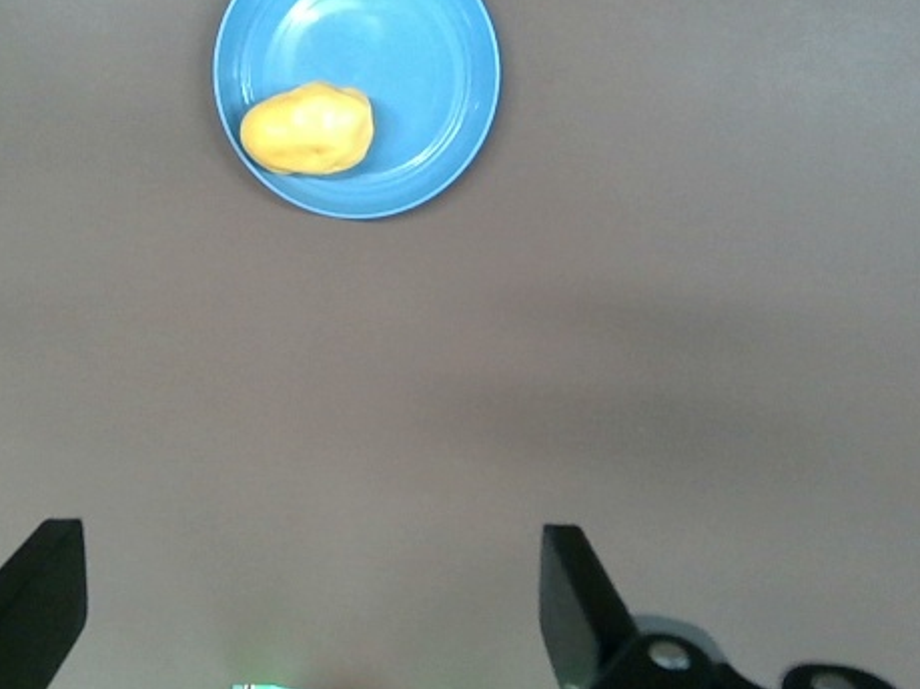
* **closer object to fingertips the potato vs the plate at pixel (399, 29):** potato
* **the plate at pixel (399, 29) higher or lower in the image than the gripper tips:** higher
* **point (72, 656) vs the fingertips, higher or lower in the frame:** lower
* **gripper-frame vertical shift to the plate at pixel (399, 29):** up 7.0 inches
